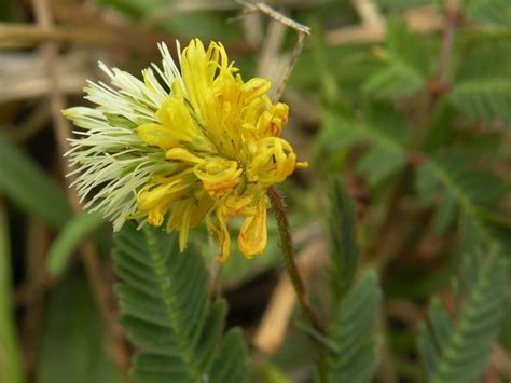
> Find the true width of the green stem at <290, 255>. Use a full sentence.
The span of the green stem at <290, 255> from edge to edge is 0.1 cm.
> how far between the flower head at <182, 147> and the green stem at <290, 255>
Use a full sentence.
In the real scene, the flower head at <182, 147> and the green stem at <290, 255> are separated by 1.8 cm, point to point.
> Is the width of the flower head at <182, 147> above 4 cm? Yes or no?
No
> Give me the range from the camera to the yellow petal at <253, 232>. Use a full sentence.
The image puts the yellow petal at <253, 232> at a depth of 11.9 cm.
